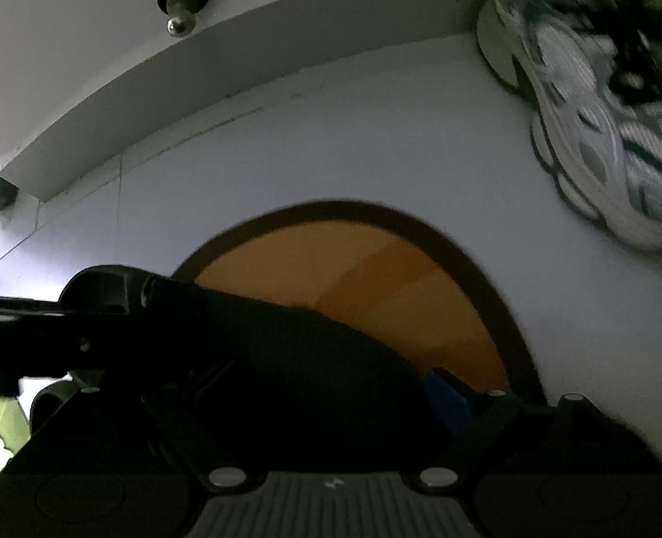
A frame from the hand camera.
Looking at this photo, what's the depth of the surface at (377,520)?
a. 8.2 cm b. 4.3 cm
b
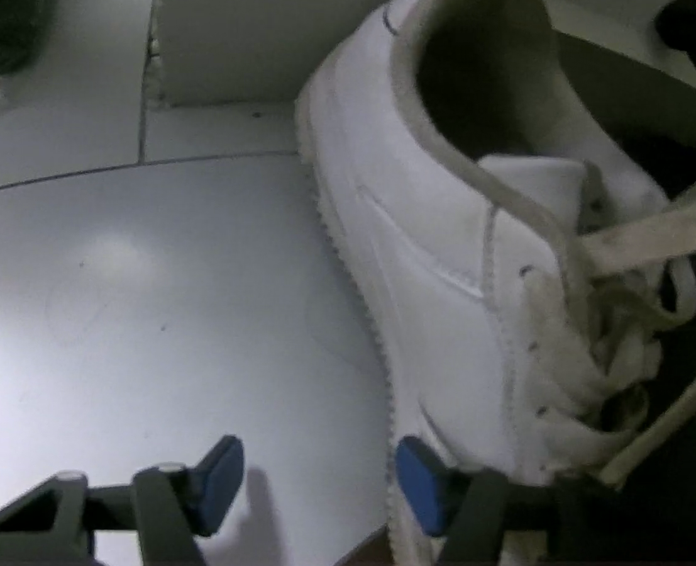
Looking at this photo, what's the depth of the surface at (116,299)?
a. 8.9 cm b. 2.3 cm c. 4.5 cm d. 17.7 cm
d
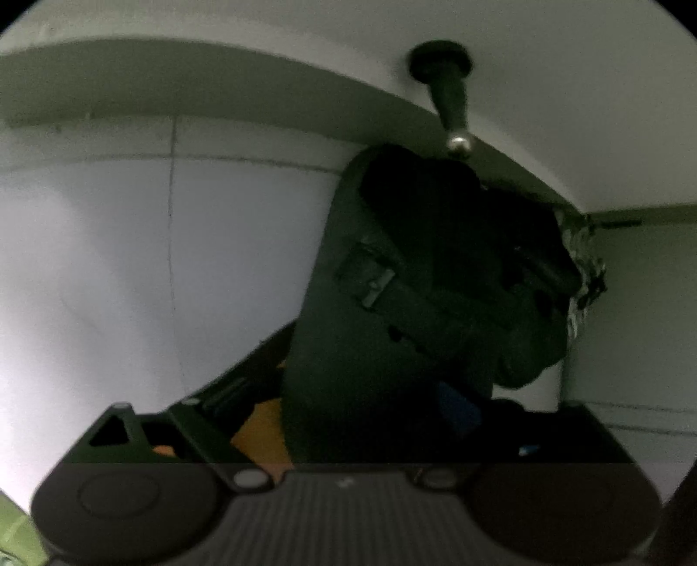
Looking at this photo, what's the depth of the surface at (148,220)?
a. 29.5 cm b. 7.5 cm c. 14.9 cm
c
